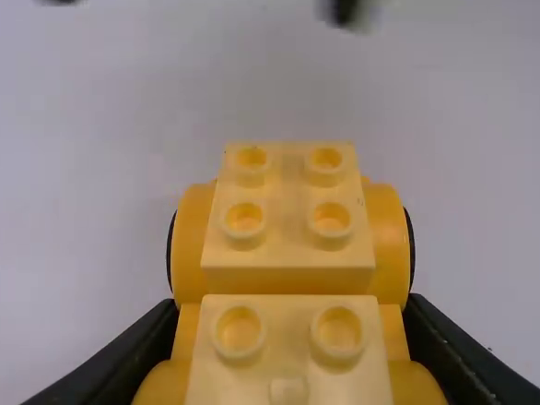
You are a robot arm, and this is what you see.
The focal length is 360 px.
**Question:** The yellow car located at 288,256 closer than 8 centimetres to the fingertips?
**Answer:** Yes.

